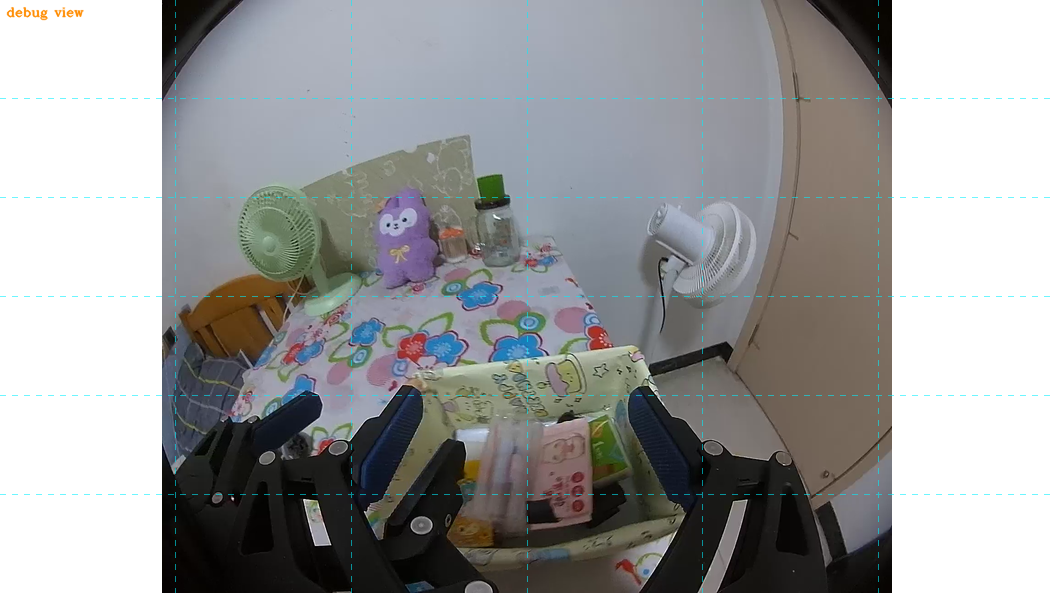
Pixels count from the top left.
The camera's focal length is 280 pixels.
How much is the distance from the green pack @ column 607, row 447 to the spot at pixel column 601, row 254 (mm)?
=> 653 mm
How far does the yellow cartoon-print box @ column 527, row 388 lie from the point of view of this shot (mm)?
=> 236 mm
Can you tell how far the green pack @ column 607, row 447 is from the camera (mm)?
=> 180 mm
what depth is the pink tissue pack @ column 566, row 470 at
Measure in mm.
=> 170 mm
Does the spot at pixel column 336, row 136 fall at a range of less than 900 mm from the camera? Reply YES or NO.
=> YES
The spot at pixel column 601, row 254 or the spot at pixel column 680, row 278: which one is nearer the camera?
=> the spot at pixel column 680, row 278
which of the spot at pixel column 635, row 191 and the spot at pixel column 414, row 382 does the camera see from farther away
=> the spot at pixel column 635, row 191
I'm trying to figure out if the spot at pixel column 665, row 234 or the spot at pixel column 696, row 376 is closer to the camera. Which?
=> the spot at pixel column 665, row 234
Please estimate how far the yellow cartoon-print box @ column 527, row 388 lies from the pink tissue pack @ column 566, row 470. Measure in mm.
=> 83 mm
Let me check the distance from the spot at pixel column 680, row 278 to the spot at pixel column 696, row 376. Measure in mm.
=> 752 mm
